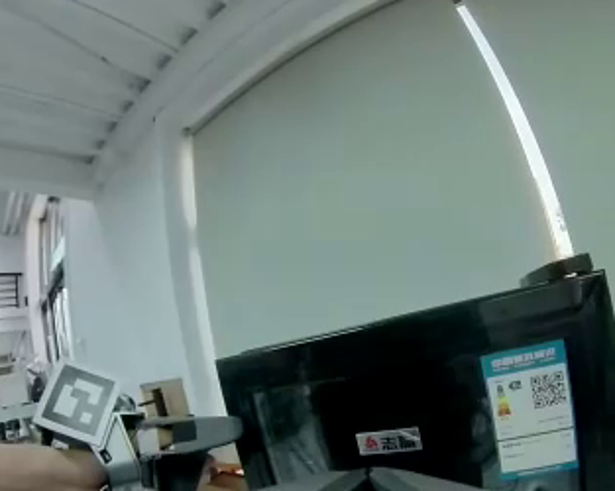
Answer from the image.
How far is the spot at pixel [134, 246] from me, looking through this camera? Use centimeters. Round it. Roughly 186 cm.
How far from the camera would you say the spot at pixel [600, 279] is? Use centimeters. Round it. Roughly 15 cm.
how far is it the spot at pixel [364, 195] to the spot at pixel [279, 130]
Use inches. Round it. Roughly 24 in.
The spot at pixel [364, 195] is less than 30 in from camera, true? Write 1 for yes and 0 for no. 0
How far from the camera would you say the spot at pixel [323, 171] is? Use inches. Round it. Roughly 52 in.
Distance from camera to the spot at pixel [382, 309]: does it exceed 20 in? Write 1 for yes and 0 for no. 1
